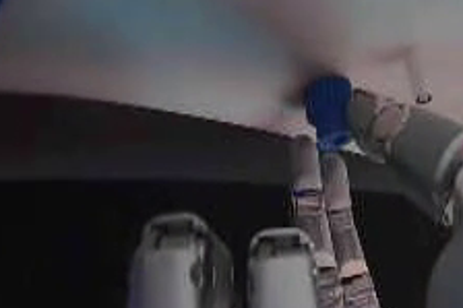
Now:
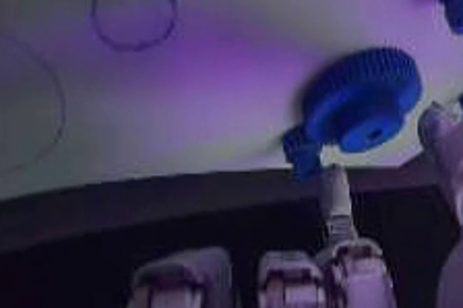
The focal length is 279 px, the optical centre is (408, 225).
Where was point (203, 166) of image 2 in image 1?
[201, 105]
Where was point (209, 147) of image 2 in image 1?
[215, 76]
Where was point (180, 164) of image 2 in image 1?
[172, 93]
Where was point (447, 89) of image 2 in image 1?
out of view
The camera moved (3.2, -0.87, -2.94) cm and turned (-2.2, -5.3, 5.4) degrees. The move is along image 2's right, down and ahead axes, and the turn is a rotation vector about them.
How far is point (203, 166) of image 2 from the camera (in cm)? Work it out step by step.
Match in image 1: (201, 105)
Lens distortion: too large to triangulate
Depth ≈ 12.2 cm
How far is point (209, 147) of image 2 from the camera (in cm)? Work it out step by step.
Match in image 1: (215, 76)
Lens distortion: too large to triangulate
Depth ≈ 11.2 cm
